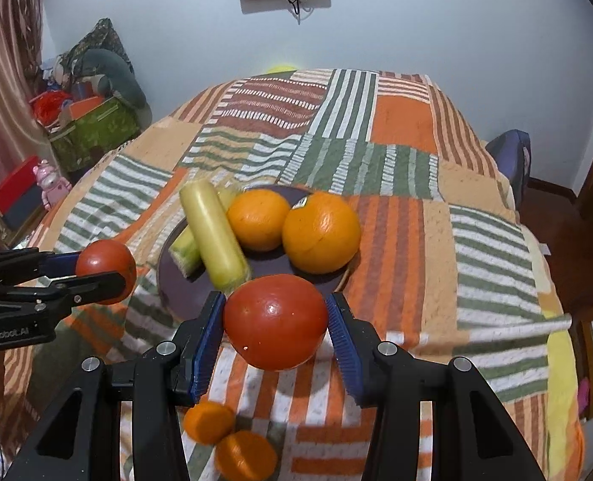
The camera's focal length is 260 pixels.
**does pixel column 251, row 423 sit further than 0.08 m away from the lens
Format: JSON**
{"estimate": true}

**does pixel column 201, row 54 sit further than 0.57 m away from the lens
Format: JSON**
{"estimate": true}

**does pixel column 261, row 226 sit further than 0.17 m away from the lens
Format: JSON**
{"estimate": true}

